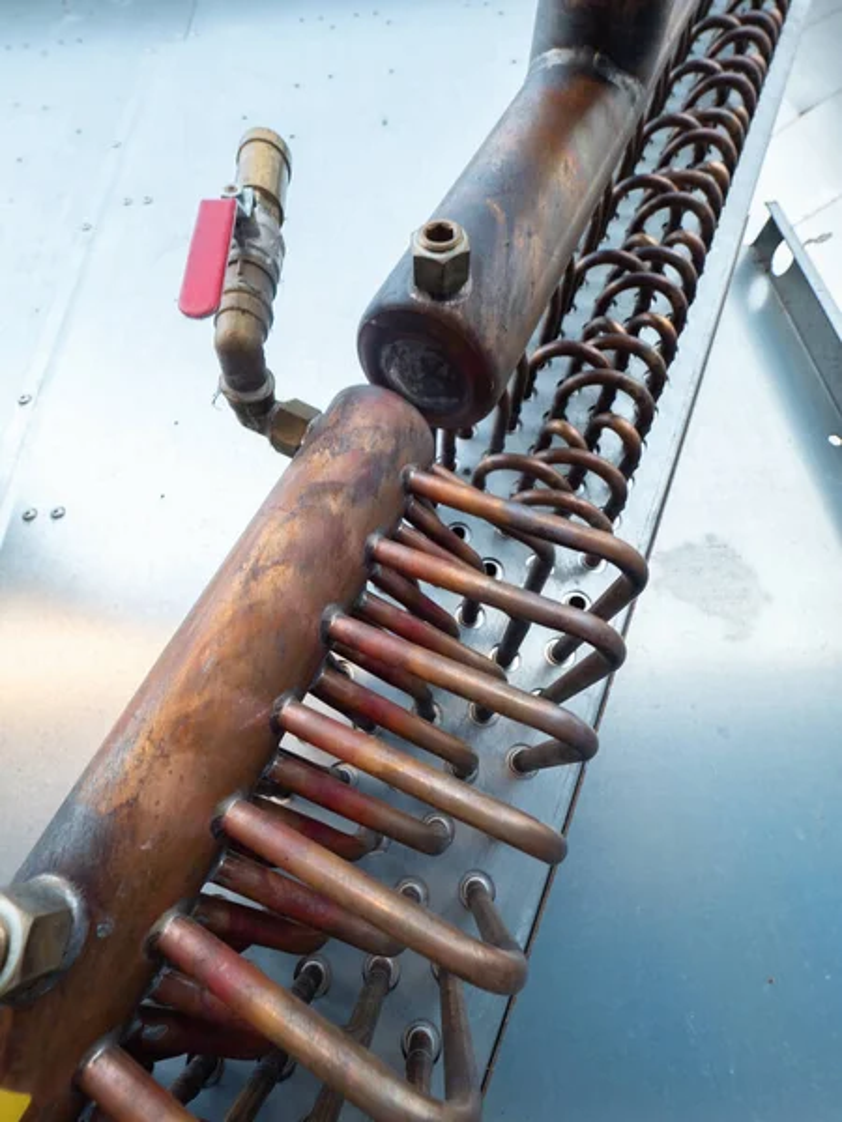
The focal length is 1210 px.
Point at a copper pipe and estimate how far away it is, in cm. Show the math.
Pixel: (375, 900)
Opposite edges: (225, 814), (521, 986)
Span in the image = sqrt((521 - 225)**2 + (986 - 814)**2) = 342 px
Physical span ~ 16.5 cm
Distance = focal length * physical span / span in the image = 1210 * 16.5 / 342 = 58.4 cm
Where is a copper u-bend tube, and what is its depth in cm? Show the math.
Pixel: (421, 782)
Opposite edges: (279, 707), (564, 853)
Span in the image = sqrt((564 - 279)**2 + (853 - 707)**2) = 320 px
Physical span ~ 16.4 cm
Distance = focal length * physical span / span in the image = 1210 * 16.4 / 320 = 62.0 cm
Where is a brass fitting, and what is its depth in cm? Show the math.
Pixel: (259, 294)
Opposite edges: (255, 129), (274, 447)
Span in the image = sqrt((274 - 255)**2 + (447 - 129)**2) = 319 px
Physical span ~ 20.0 cm
Distance = focal length * physical span / span in the image = 1210 * 20.0 / 319 = 75.9 cm
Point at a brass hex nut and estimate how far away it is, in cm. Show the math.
Pixel: (440, 258)
Opposite edges: (440, 219), (440, 298)
Span in the image = 298 - 219 = 79 px
Physical span ~ 4.6 cm
Distance = focal length * physical span / span in the image = 1210 * 4.6 / 79 = 70.5 cm
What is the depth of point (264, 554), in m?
0.667
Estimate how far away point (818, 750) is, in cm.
103.8
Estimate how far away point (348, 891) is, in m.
0.588
